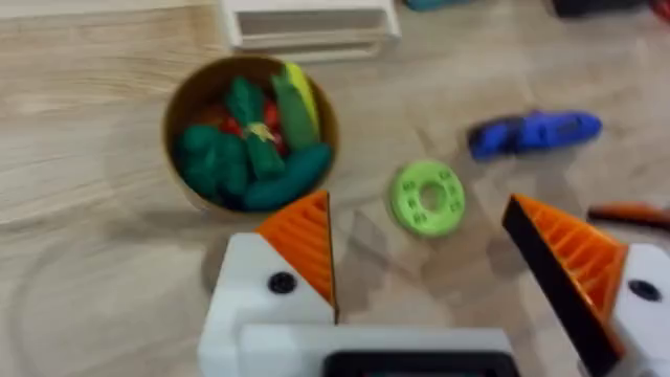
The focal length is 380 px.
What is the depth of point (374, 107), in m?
0.453
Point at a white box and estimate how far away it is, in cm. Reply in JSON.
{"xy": [309, 25], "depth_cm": 39.9}
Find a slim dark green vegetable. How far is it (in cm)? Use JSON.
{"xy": [285, 180], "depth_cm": 31.4}
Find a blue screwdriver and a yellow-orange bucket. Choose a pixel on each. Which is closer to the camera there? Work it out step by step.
Blue screwdriver: pixel (536, 133), depth ~ 47.6 cm
Yellow-orange bucket: pixel (184, 96), depth ~ 29.7 cm
Depths: 29.7 < 47.6
Answer: yellow-orange bucket
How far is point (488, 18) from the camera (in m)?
0.539
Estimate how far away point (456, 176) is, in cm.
47.3
